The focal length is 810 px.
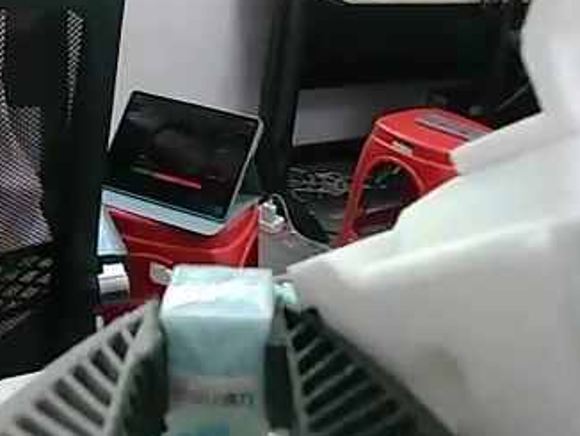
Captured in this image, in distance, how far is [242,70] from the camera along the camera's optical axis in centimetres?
269.2

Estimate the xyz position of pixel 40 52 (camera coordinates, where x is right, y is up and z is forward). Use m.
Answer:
(-0.172, 0.114, 0.538)

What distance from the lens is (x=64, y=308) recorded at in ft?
2.050

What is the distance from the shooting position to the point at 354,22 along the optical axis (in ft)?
8.089

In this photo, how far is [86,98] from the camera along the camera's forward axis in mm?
553

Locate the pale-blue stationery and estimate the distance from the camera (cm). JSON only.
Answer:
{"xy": [214, 431], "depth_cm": 12.2}

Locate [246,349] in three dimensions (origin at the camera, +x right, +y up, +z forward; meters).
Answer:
(-0.006, -0.019, 0.118)

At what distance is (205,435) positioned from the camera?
0.122 meters

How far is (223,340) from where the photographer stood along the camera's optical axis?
117mm

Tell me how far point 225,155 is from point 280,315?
1.329 m

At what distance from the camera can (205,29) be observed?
2557 mm

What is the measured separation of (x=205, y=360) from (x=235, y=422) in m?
0.011

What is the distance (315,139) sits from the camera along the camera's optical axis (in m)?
2.669
